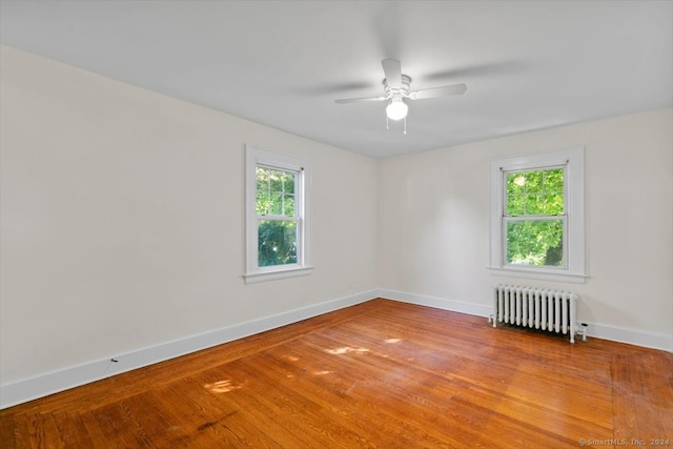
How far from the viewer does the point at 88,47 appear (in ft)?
7.24

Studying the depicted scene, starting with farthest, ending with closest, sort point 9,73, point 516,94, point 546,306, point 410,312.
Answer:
point 410,312
point 546,306
point 516,94
point 9,73

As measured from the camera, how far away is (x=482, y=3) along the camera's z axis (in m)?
1.73

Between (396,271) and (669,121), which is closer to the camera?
(669,121)

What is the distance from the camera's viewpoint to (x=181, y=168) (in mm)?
3125

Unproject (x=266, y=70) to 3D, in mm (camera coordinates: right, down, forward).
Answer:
(-564, -1239, 2504)

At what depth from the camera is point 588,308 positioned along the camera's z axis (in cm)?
364

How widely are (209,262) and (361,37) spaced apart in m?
2.59

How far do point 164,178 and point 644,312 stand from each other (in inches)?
204

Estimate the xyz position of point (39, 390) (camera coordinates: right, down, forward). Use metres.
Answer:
(-2.22, 1.24, 2.32)

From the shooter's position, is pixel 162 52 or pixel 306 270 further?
pixel 306 270

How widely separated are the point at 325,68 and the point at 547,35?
1.52 metres

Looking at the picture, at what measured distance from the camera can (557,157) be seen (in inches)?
151

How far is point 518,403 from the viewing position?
226 centimetres

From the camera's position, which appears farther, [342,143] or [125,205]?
[342,143]

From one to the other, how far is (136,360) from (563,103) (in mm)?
4746

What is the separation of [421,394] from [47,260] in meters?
3.04

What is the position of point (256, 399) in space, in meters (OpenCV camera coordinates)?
(-0.61, 1.31, 2.34)

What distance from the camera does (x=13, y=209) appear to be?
224 cm

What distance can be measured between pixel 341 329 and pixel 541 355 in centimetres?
214

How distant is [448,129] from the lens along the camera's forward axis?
396 centimetres

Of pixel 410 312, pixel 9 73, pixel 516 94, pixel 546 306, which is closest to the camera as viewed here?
pixel 9 73

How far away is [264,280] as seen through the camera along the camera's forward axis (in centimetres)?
384
